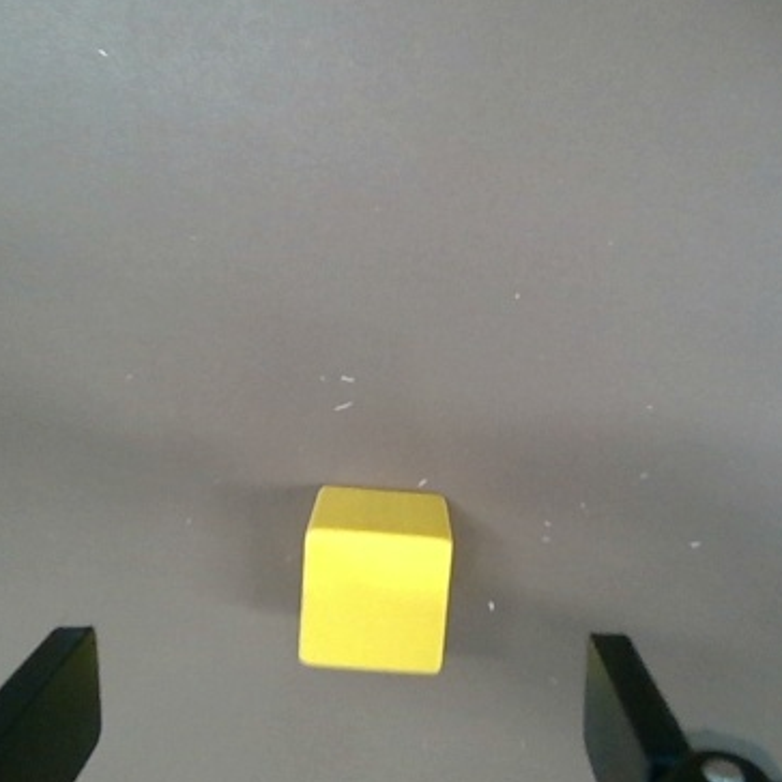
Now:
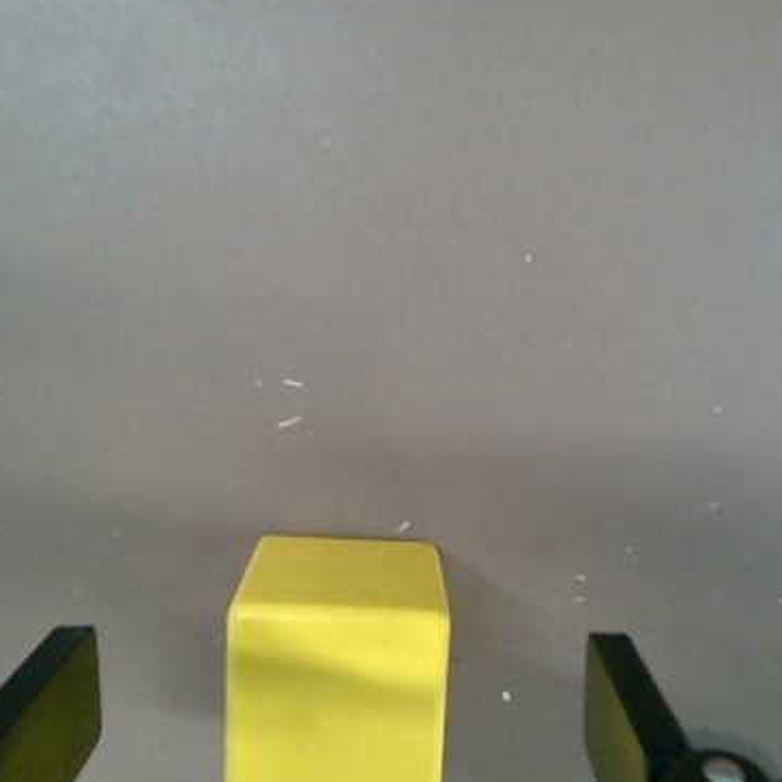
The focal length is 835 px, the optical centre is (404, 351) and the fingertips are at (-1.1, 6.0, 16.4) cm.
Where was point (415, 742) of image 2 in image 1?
[426, 628]
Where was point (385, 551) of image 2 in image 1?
[409, 500]
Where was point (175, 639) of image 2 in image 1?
[255, 556]
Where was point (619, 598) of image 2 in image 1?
[577, 540]
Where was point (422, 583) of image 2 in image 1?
[434, 521]
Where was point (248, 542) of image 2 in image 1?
[309, 489]
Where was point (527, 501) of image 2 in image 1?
[512, 468]
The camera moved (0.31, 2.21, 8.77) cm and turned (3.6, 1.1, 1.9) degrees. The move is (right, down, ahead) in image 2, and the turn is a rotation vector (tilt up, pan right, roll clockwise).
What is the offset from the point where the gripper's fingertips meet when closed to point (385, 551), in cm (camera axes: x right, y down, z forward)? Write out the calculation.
Same point in image 1: (409, 500)
Lens distortion: small
With the camera's turn undone = (409, 500) rotated by (-3.6, -1.1, -1.9) degrees = (399, 555)
Parallax in x = 399 − 385 = 14 px
Pixels from centre = 399 − 404 = -5 px
Depth = (focal length × move right − pixels from centre × move ahead) / parallax = (835 × 0.31 − (-5) × 8.77) / 14 = (258.85 − (-43.85)) / 14 = 302.7 / 14 = 21.6 cm
Right of the camera = (x − centre x) × depth / focal length = (385 − 404) × 21.6 / 835 = -0.5 cm
Down from the camera = (y − centre y) × depth / focal length = (551 − 351) × 21.6 / 835 = 5.2 cm
Offset = (right, down, depth) − fingertips = (-0.5, 5.2, 21.6) − (-1.1, 6.0, 16.4) = (0.6, -0.8, 5.2) cm
Between the fingers? no
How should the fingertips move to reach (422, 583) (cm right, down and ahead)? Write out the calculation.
Same point in image 1: (434, 521)
Lens distortion: small
With the camera's turn undone = (434, 521) rotated by (-3.6, -1.1, -1.9) degrees = (425, 575)
Parallax in y = 575 − 583 = -8 px, too small to triangulate
Estimated depth ≈ 20.2 cm
Right of the camera = (x − centre x) × depth / focal length = (422 − 404) × 20.2 / 835 = 0.4 cm
Down from the camera = (y − centre y) × depth / focal length = (583 − 351) × 20.2 / 835 = 5.6 cm
Offset = (right, down, depth) − fingertips = (0.4, 5.6, 20.2) − (-1.1, 6.0, 16.4) = (1.5, -0.4, 3.8) cm
Between the fingers? no
